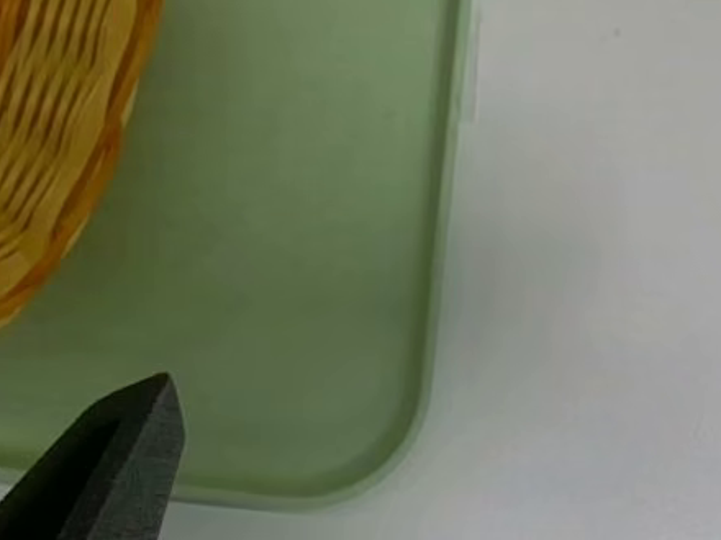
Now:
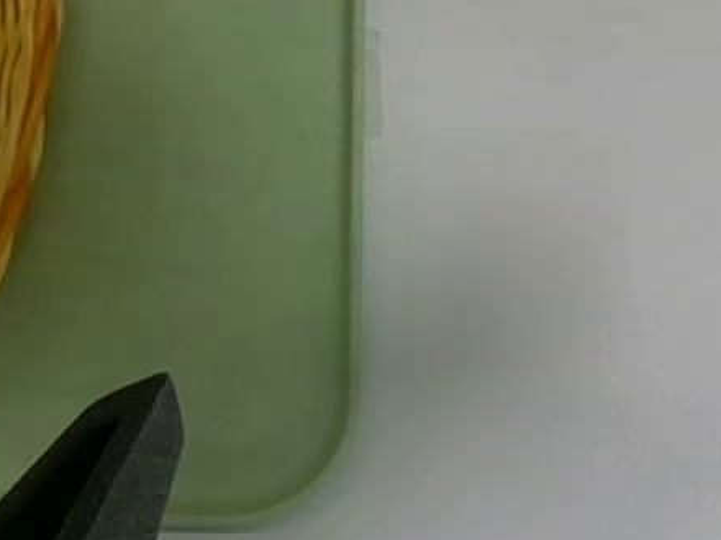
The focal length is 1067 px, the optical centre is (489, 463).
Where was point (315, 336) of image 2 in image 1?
[387, 319]
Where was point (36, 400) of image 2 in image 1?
[94, 358]
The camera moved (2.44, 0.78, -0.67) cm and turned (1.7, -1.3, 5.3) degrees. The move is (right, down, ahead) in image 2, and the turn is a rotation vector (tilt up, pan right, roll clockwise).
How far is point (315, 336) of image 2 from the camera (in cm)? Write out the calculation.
In image 1: (387, 319)
Lens distortion: small
With the camera's turn undone = (387, 319) rotated by (-1.7, 1.3, -5.3) degrees = (400, 360)
Disparity in x = 400 - 315 = 85 px
Pixels from centre = 400 - 489 = -89 px
Depth = (focal length * move right - pixels from centre * move ahead) / disparity = (1067 * 2.44 - (-89) * (-0.67)) / 85 = (2603.48 - 59.63) / 85 = 2543.85 / 85 = 29.9 cm
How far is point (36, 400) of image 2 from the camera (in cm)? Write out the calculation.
In image 1: (94, 358)
Lens distortion: small
With the camera's turn undone = (94, 358) rotated by (-1.7, 1.3, -5.3) degrees = (116, 426)
Disparity in x = 116 - 36 = 80 px
Pixels from centre = 116 - 489 = -373 px
Depth = (focal length * move right - pixels from centre * move ahead) / disparity = (1067 * 2.44 - (-373) * (-0.67)) / 80 = (2603.48 - 249.91) / 80 = 2353.57 / 80 = 29.4 cm
